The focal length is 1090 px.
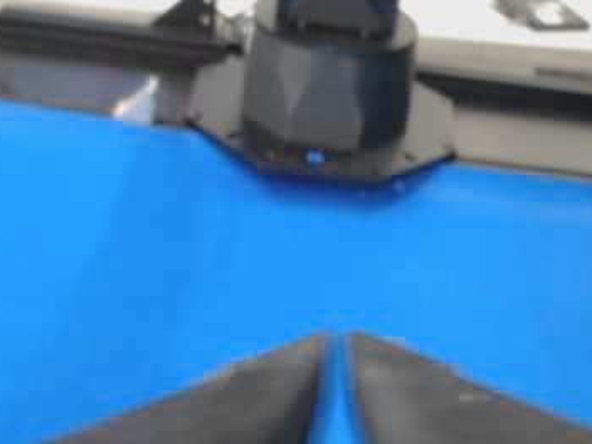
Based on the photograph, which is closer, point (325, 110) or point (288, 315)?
point (288, 315)

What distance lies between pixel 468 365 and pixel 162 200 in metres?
0.237

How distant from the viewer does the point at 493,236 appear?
0.740m

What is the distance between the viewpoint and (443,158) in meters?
0.798

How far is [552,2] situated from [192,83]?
21.60 inches

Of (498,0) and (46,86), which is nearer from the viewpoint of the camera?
(46,86)

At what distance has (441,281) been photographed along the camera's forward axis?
0.688 metres

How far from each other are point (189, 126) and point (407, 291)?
0.758 ft

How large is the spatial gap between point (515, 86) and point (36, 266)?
0.463 metres

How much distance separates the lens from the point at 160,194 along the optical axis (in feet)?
2.418

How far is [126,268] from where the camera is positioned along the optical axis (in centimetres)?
66.4

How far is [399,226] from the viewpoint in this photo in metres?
0.738

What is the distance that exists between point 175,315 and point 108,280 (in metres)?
0.050

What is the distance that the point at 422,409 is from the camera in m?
0.110

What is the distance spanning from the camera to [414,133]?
814mm

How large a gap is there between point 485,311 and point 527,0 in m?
0.693

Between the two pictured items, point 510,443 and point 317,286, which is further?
point 317,286

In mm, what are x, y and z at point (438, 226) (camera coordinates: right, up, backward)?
(97, -3, -743)

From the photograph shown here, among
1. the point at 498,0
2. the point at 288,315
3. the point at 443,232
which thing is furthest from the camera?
the point at 498,0

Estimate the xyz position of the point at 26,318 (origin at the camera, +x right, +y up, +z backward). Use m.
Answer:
(-0.150, -0.054, -0.615)

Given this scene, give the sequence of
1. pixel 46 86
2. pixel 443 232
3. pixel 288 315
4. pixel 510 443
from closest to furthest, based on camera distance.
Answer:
1. pixel 510 443
2. pixel 288 315
3. pixel 443 232
4. pixel 46 86

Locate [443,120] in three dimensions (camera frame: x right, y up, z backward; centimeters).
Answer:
(11.2, 7.8, -83.8)

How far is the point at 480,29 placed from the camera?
3.924 ft
